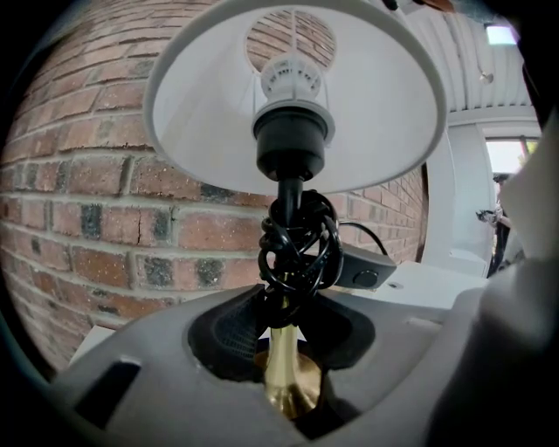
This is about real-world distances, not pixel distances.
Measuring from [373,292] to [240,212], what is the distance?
0.416 metres

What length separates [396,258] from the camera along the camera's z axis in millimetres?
507

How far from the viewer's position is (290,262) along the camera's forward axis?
7.5 centimetres

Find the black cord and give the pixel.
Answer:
(299, 248)

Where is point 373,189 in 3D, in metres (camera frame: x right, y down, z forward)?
(0.261, -0.091, 0.321)

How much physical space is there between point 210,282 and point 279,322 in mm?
119

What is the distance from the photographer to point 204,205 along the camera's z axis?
5.67 inches

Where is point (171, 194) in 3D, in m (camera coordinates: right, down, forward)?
(-0.125, -0.032, 0.125)

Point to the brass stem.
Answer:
(286, 371)

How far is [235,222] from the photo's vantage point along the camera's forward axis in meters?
0.163

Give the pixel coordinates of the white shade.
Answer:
[297, 105]

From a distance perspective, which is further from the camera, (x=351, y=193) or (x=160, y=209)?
(x=351, y=193)

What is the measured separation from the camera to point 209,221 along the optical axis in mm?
148

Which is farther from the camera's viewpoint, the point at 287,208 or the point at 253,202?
the point at 253,202

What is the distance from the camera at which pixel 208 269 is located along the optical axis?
0.151 m

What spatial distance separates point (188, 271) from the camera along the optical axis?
0.140m

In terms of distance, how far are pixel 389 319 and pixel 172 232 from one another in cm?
19.6

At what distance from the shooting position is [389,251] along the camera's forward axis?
0.434 metres

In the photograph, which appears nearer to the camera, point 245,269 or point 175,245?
point 175,245

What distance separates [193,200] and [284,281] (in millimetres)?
136
